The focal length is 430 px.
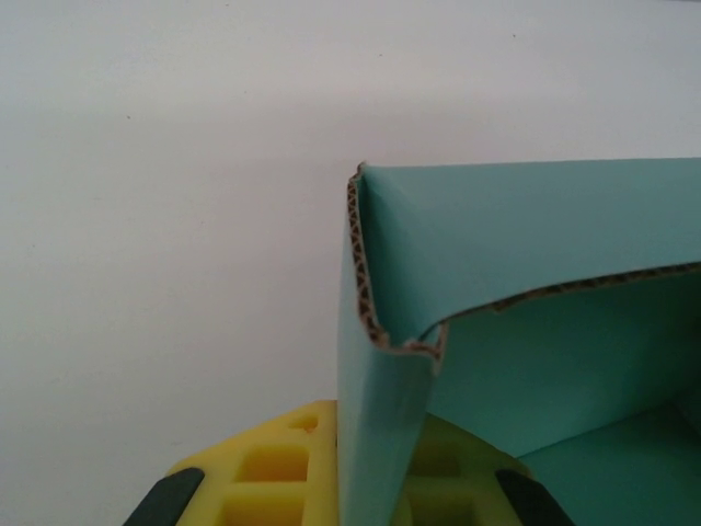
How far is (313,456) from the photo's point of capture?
0.068 metres

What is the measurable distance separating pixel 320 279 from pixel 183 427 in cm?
9.9

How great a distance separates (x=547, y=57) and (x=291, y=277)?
311mm

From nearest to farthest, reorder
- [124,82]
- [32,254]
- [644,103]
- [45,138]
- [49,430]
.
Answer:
[49,430], [32,254], [45,138], [124,82], [644,103]

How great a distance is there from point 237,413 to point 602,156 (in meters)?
0.314

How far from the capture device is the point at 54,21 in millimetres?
305

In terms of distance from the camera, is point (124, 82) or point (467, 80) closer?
point (124, 82)

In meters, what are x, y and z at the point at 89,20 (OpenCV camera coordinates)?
(-0.188, -0.178, 0.311)

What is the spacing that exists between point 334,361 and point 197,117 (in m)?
0.184

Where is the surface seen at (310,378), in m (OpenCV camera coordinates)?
(-0.018, 0.057, 0.213)

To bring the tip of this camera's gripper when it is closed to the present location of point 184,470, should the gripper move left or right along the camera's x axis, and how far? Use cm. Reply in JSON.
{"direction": "left", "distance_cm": 2.6}

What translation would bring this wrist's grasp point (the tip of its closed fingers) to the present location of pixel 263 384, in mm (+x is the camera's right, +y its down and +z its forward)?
(-42, 24, 115)

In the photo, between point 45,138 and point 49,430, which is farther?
point 45,138

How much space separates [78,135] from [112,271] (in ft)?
0.328

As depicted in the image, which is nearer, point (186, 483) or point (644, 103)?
point (186, 483)

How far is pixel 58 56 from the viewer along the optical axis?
29.0cm

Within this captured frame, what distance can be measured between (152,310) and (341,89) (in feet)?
0.669

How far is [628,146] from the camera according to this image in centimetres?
33.3

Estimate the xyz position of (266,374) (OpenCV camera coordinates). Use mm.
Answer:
(-39, 55, 211)

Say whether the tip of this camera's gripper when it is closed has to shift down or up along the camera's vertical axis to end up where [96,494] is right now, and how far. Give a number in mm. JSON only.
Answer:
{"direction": "down", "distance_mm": 62}

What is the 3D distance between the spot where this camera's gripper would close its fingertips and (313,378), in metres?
0.123

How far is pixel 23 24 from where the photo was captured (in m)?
0.299

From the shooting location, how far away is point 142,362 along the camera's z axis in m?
0.205

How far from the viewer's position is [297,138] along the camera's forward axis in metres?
0.286

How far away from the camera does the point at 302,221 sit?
0.256 metres

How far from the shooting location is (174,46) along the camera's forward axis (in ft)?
1.021

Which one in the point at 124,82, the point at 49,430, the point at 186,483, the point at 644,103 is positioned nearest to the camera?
the point at 186,483
